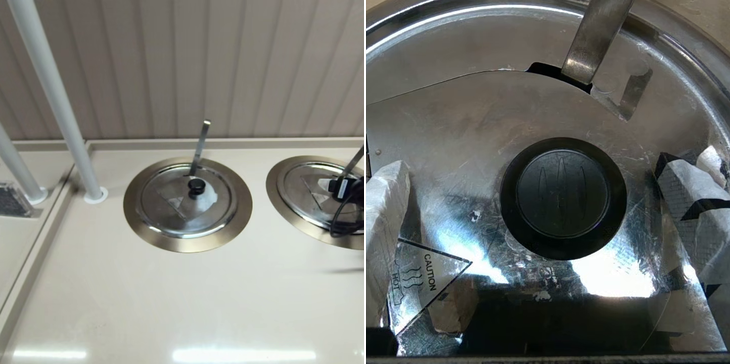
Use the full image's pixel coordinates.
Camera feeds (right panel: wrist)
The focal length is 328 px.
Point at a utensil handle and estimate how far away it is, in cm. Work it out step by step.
Pixel: (595, 40)
Edge pixels: (578, 28), (610, 43)
Apparent size = sqrt((610 - 578)^2 + (43 - 28)^2) = 35 px
Actual size: about 1.4 cm
Distance = focal length * actual size / apparent size = 328 * 1.4 / 35 = 13.1 cm
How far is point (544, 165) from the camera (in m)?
0.110
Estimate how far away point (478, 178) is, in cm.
10.4
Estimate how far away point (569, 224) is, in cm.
10.7
